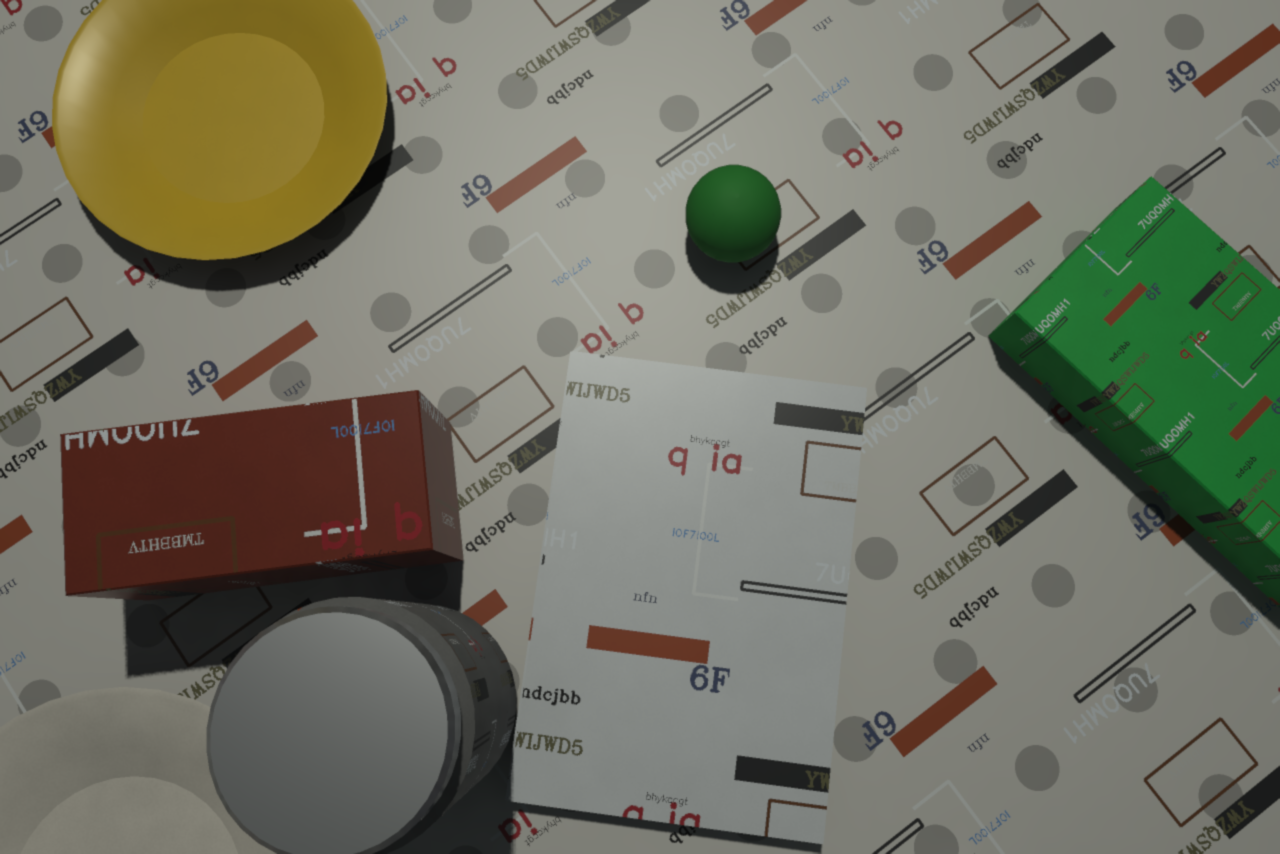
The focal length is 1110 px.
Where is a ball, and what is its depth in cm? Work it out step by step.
Location: (733, 213)
Opposite edges: (733, 165), (733, 261)
Apparent span = 261 - 165 = 96 px
Physical span ≈ 4.1 cm
Depth = focal length · physical span / apparent span = 1110 · 4.1 / 96 = 47.4 cm
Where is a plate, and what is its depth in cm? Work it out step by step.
Location: (218, 119)
Opposite edges: (53, 130), (381, 130)
Apparent span = 381 - 53 = 328 px
Physical span ≈ 14.9 cm
Depth = focal length · physical span / apparent span = 1110 · 14.9 / 328 = 50.4 cm
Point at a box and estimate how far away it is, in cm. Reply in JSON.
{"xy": [259, 498], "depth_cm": 42.1}
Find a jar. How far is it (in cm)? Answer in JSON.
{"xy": [357, 724], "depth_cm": 34.0}
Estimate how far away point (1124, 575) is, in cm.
48.5
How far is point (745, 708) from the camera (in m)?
0.465
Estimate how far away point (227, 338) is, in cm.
50.7
